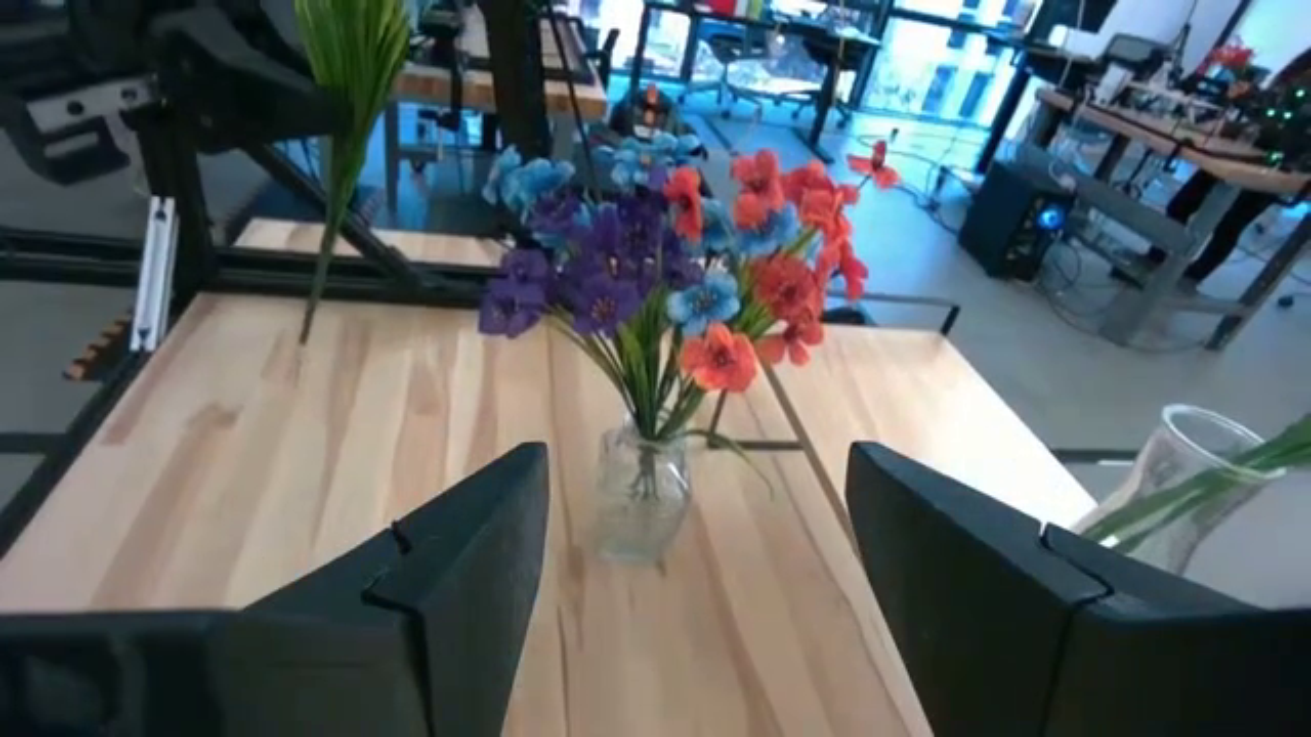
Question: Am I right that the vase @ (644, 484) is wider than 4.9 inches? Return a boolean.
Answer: False

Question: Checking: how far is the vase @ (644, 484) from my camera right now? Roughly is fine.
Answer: 47 centimetres.

